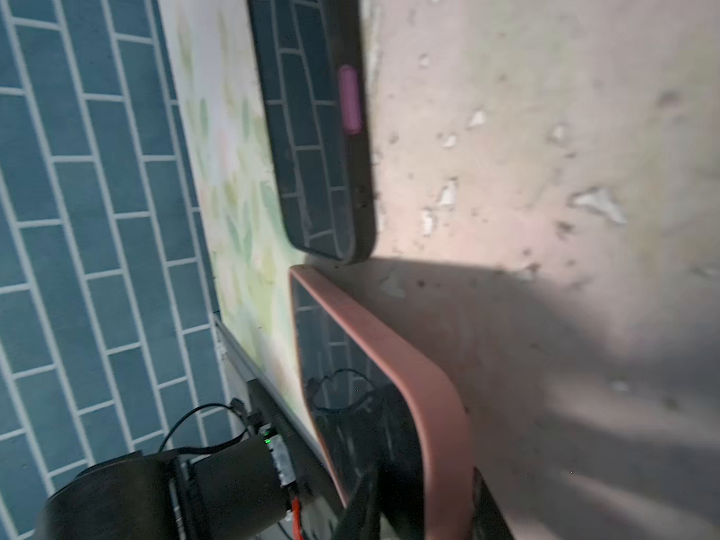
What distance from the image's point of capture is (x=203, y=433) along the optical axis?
57.9 cm

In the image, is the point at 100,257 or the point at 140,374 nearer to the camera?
the point at 100,257

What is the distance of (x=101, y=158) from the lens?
479 millimetres

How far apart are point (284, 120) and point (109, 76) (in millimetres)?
430

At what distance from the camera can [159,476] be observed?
0.813 feet

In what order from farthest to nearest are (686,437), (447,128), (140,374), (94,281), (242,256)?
(140,374) → (94,281) → (242,256) → (447,128) → (686,437)

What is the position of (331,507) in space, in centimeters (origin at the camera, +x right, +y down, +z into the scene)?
(-0.6, 4.9, 8.0)

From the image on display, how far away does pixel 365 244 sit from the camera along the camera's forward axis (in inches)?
5.20

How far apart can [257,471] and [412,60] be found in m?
0.260

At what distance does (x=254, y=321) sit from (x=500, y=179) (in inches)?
11.84

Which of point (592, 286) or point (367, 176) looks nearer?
point (592, 286)

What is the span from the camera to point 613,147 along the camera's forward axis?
56 millimetres

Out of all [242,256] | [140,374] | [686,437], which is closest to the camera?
[686,437]

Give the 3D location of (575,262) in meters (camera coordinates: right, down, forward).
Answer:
(0.043, -0.001, 0.066)

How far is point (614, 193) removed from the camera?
5.7 cm

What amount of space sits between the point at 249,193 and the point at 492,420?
227 millimetres

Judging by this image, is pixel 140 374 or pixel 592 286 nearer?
pixel 592 286

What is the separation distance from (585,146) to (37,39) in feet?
1.872

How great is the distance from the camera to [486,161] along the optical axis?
8.2 cm

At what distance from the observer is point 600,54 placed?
0.186 feet

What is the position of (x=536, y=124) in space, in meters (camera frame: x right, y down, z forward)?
(0.036, -0.028, 0.069)

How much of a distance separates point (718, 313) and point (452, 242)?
2.34 inches

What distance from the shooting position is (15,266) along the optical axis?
17.94 inches
